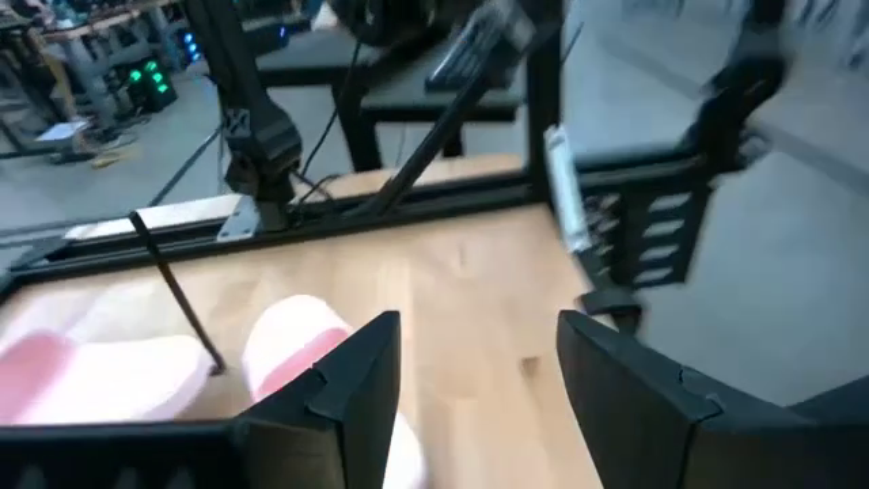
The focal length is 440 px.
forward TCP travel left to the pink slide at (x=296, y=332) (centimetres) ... 24.4
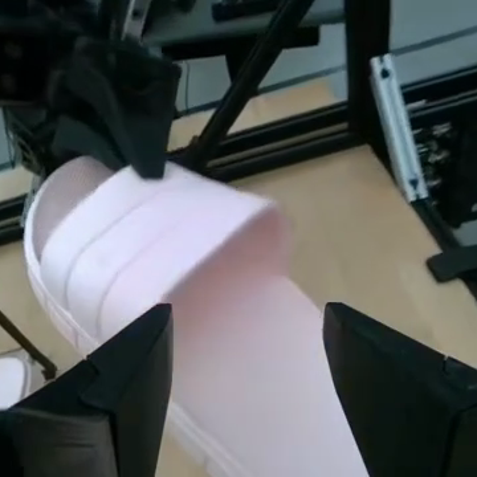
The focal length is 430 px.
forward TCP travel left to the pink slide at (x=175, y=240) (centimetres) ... 6.2
